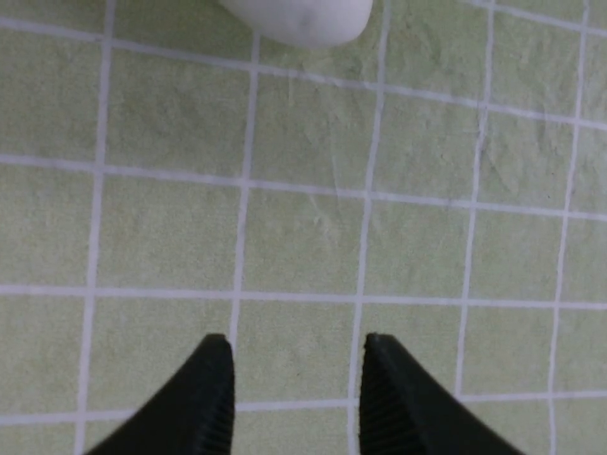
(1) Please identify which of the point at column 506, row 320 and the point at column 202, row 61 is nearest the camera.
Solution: The point at column 202, row 61
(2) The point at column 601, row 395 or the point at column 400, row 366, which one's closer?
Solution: The point at column 400, row 366
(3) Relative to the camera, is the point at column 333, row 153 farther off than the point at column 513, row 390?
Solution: Nope
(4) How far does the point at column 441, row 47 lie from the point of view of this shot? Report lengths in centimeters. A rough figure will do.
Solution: ~22 cm
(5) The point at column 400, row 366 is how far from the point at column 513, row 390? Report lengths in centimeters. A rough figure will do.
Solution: ~17 cm
